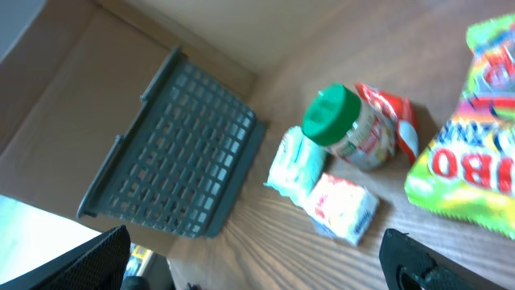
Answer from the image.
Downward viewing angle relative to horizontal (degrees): 19
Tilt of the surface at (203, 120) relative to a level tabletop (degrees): 84
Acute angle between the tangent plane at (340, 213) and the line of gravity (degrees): 79
